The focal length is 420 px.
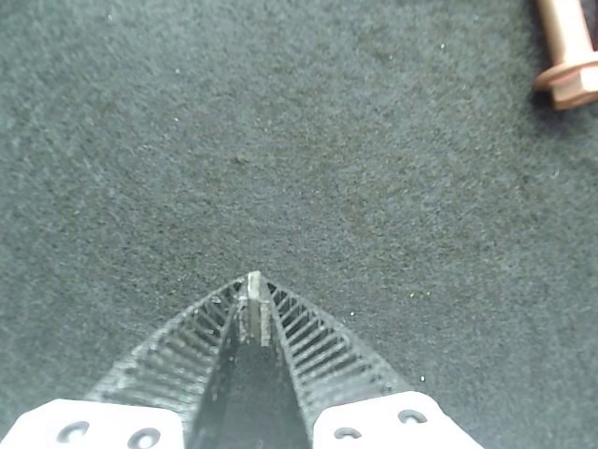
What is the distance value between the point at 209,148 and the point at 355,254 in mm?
66

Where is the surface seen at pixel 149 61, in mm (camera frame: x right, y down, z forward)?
(-52, -58, 155)

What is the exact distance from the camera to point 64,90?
155 mm

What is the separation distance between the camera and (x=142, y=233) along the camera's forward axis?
15.5cm

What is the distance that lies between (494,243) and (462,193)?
0.022 metres

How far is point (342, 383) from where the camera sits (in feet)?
0.298

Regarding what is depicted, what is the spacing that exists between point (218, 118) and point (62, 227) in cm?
6.9

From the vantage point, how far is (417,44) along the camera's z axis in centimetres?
15.7

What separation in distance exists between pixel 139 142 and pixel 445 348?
13.5cm

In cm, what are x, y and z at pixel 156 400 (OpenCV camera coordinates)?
(-2.7, 3.6, 8.5)

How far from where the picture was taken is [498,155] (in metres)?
0.158

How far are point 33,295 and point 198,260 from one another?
0.061 metres

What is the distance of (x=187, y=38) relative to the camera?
0.509 feet

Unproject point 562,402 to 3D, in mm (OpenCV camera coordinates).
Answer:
(100, 68, 158)

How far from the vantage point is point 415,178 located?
157 mm

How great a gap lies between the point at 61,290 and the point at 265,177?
84 millimetres

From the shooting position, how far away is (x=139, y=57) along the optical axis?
155 millimetres

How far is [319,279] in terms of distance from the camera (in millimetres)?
156
